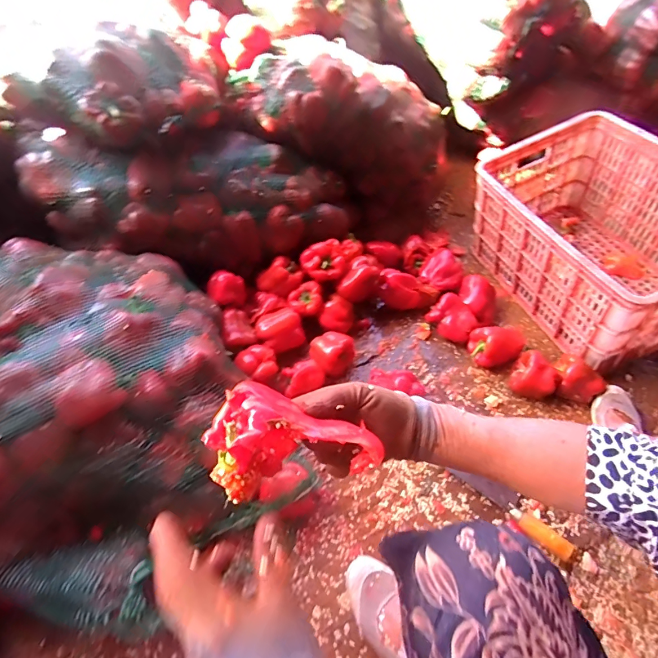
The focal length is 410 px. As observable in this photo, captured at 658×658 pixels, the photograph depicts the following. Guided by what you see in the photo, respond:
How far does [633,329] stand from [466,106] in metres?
0.945

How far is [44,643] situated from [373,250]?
97.6cm

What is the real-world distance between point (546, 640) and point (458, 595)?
5.4 cm

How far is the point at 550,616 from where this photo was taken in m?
0.257

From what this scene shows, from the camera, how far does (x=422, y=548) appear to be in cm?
31.6

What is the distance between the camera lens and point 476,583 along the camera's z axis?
0.879ft

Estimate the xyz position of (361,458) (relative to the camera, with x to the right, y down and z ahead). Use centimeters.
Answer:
(2.8, 11.1, 34.9)

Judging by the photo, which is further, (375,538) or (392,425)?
(375,538)

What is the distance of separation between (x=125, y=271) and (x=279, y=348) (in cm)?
34.7

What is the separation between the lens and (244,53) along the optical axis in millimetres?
887

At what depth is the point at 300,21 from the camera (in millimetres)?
1003

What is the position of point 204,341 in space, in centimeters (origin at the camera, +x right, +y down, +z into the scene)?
(-22.0, 2.2, 72.3)

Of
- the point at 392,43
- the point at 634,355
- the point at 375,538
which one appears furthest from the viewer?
the point at 392,43

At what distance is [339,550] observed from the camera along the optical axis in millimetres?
683

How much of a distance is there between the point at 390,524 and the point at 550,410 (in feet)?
1.426

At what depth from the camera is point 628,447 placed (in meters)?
0.353

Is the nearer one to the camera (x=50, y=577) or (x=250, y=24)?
(x=50, y=577)

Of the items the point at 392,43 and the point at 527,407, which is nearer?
the point at 527,407

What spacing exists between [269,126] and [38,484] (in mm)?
809

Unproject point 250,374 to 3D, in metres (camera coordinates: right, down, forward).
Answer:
(-0.156, 0.091, 0.820)

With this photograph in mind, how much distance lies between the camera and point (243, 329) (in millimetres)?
894

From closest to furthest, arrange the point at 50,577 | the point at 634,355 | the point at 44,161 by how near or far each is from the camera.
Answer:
the point at 50,577
the point at 44,161
the point at 634,355

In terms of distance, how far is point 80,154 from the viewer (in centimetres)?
84.1
